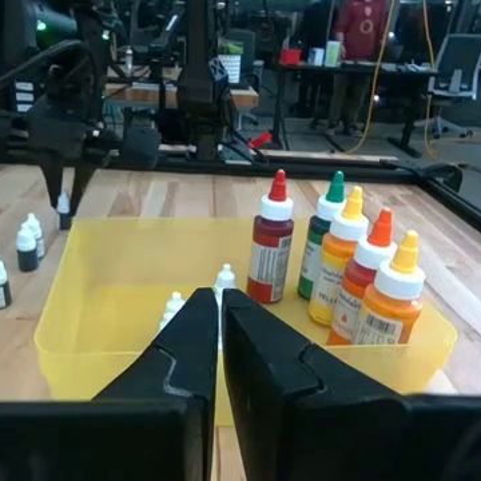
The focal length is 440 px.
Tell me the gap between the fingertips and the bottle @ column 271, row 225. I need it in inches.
10.5 in
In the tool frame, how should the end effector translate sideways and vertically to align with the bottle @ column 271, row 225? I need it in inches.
right: 2.5 in; down: 2.5 in
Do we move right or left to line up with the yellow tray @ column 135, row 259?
left
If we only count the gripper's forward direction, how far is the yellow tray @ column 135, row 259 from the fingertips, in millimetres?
279 mm
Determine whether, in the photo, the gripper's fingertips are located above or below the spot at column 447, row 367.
above
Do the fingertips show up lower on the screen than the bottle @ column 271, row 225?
yes
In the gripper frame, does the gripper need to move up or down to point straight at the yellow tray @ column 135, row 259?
down
